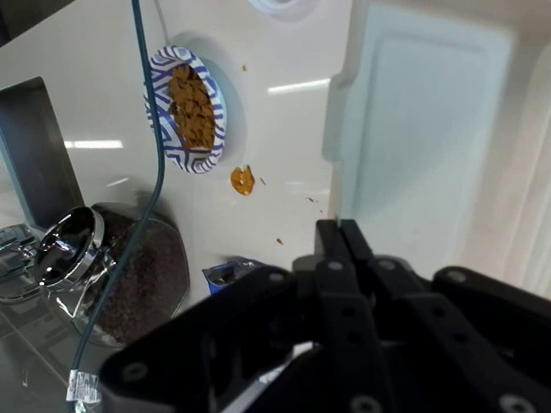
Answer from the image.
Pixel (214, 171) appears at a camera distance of 55.6 cm.
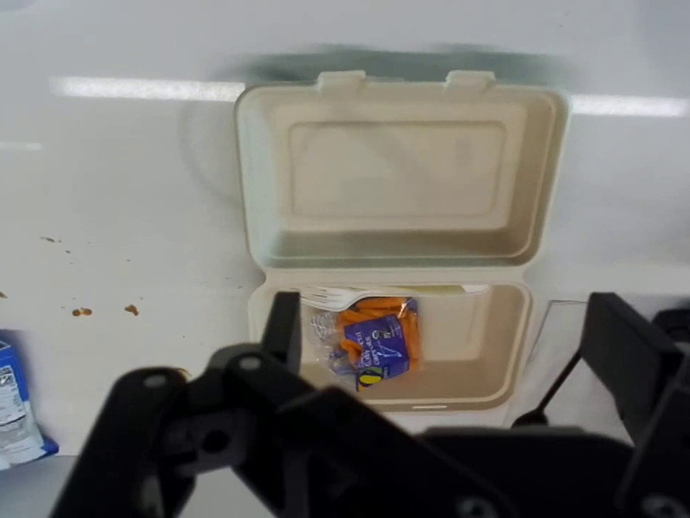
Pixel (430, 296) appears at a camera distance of 45.7 cm.
